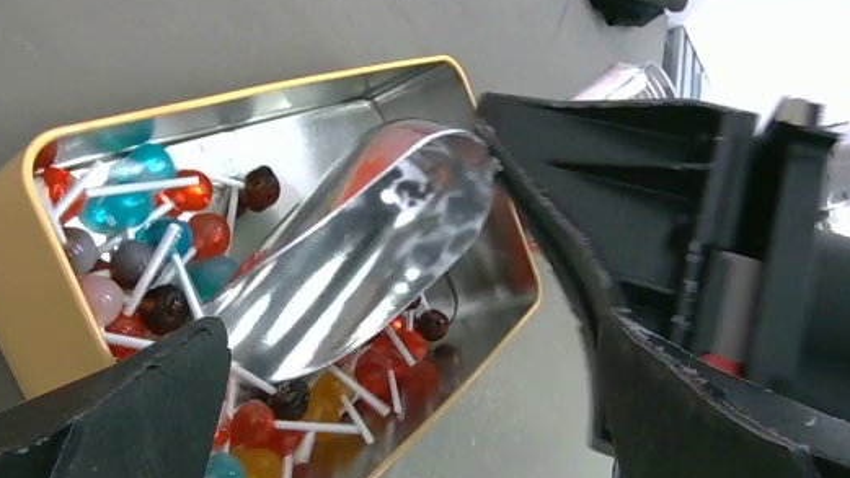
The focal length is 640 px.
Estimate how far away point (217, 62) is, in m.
0.237
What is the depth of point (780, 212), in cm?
16.1
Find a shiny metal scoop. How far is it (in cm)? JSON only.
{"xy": [398, 209], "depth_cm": 20.3}
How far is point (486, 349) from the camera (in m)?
0.266
